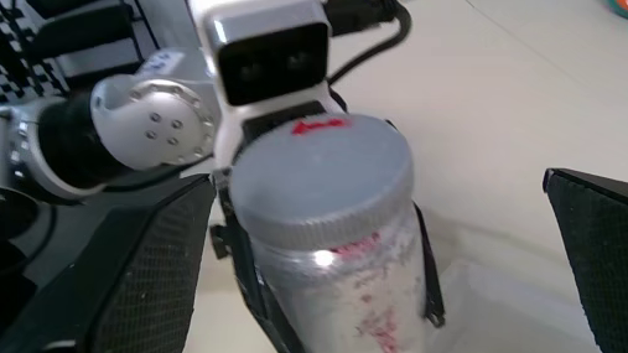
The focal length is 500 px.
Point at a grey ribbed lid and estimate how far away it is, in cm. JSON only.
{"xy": [320, 182], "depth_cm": 13.5}
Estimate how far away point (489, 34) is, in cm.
62.5
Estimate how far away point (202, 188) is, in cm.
9.6
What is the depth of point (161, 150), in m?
0.29
